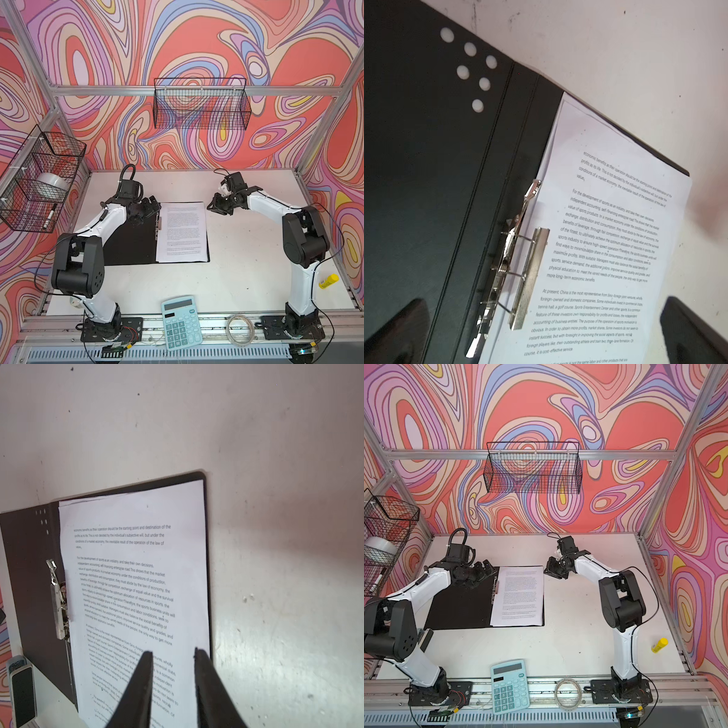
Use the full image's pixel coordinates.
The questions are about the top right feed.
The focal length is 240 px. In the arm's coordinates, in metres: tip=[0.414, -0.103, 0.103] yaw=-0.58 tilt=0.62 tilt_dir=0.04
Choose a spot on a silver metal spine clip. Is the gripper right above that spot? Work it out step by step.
Silver metal spine clip: at (525, 276)
Where the gripper would land: (476, 243)
Offset right in the image ≈ 0.028 m
Offset up in the image ≈ -0.020 m
Image right, in the arm's axes = (cos(yaw), sin(yaw)) = (cos(-0.58), sin(-0.58)) = (0.836, -0.548)
Image up, in the arm's axes = (-sin(yaw), cos(yaw)) = (0.548, 0.836)
Move = offset right · image right + offset up · image up = 0.028 · (0.836, -0.548) + (-0.020) · (0.548, 0.836) = (0.012, -0.032) m
Target = tip + move = (0.414, -0.103) + (0.012, -0.032) = (0.426, -0.135) m
Distance to move = √(0.012² + (-0.032)²) = 0.034 m
Lined up (within 0.02 m)? 0.034 ≥ 0.02, so no
